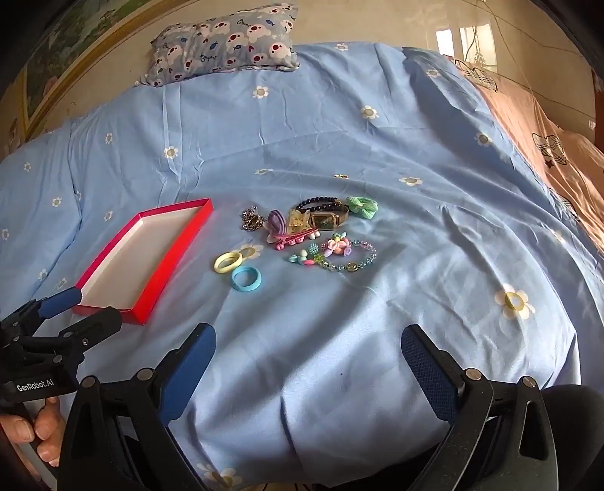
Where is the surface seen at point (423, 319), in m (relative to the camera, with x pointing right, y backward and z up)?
(0.098, -0.174, -0.051)

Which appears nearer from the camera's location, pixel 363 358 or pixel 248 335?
pixel 363 358

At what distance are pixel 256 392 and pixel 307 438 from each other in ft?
0.165

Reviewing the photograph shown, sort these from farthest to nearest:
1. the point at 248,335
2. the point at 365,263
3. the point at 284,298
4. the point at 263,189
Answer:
the point at 263,189 > the point at 365,263 > the point at 284,298 > the point at 248,335

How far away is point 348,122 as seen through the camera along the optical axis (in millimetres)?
548

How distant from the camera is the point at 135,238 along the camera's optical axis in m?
0.404

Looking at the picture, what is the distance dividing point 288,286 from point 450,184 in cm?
38.2

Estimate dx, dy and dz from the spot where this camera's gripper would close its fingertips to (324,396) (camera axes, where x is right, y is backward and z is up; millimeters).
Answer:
(11, -16, -60)

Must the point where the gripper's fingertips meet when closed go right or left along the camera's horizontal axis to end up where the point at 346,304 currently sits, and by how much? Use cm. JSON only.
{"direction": "right", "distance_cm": 3.3}

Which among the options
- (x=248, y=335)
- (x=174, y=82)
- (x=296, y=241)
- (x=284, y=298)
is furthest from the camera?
(x=174, y=82)

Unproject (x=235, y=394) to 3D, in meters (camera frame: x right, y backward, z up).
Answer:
(-0.054, -0.148, -0.101)

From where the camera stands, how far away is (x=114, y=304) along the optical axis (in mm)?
254

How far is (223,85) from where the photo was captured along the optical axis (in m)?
0.538

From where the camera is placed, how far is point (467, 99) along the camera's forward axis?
0.425 metres

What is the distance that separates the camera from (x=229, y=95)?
0.552 m

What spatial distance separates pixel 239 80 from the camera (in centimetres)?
53.9

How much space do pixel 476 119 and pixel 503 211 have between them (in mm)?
295

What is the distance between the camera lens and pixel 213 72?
528mm

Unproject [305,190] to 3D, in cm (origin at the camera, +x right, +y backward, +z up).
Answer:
(-0.2, -40.9, 12.6)

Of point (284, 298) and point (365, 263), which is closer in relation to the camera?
point (284, 298)

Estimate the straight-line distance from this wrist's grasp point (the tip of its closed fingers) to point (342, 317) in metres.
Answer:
0.063

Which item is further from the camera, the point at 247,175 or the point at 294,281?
the point at 247,175

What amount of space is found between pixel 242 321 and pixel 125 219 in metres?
0.623

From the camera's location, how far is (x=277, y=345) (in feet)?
0.579

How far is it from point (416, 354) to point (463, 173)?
20.51 inches

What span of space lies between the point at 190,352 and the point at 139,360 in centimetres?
16.3

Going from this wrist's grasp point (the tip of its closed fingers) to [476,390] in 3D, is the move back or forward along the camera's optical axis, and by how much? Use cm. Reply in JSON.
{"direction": "back", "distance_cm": 7.6}
